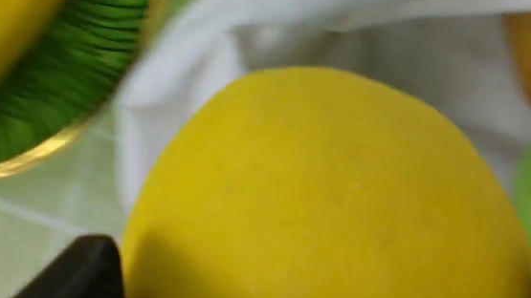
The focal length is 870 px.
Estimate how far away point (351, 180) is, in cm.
10.9
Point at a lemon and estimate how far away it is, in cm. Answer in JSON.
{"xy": [335, 238], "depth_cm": 10.5}
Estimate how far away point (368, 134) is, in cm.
11.6
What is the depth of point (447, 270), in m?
0.105
